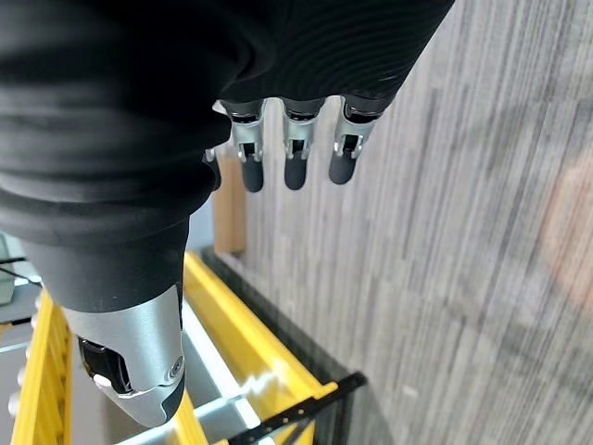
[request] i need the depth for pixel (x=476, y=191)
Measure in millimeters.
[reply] 496mm from the camera.
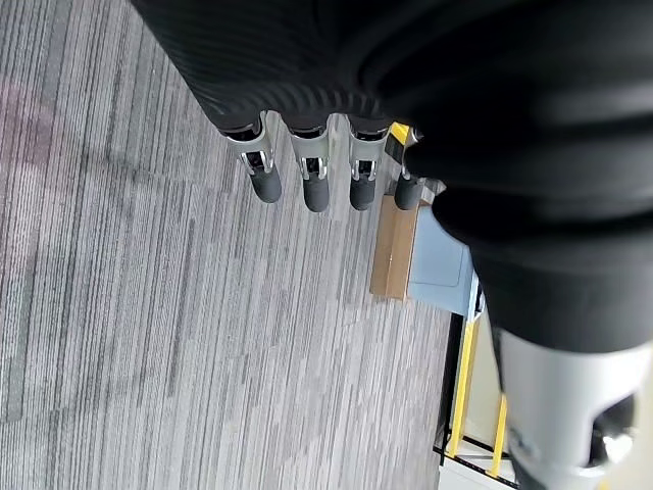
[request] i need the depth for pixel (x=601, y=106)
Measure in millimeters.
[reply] 45mm from the camera.
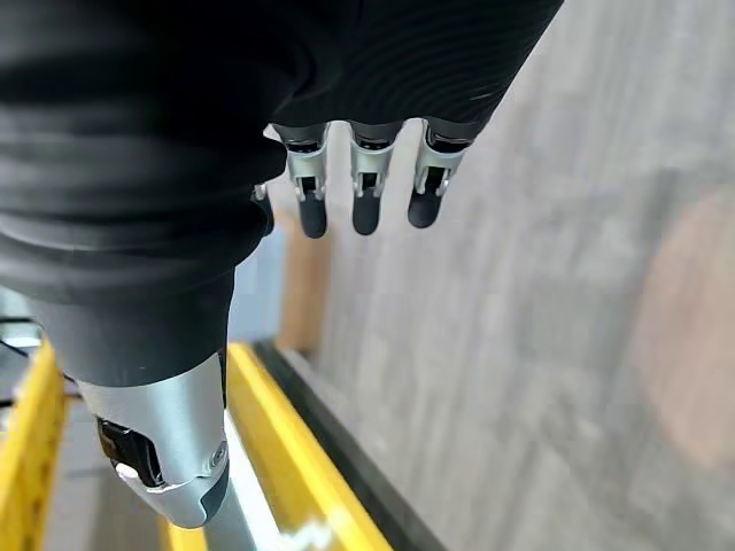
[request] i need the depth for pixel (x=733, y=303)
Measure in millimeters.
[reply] 352mm from the camera.
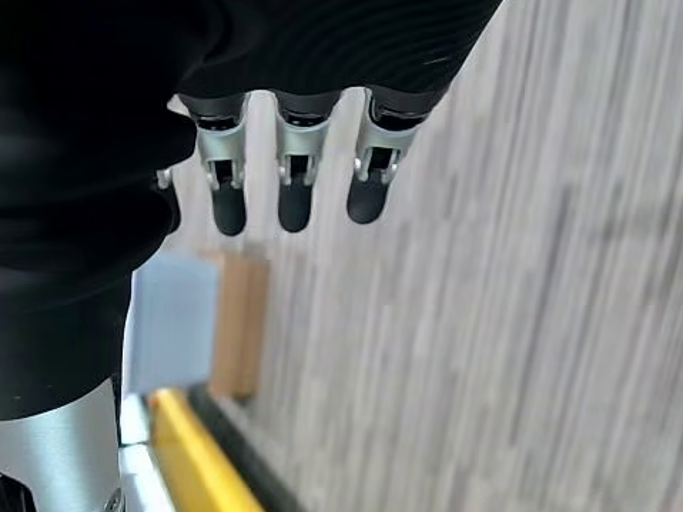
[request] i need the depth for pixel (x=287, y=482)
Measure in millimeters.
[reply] 1024mm from the camera.
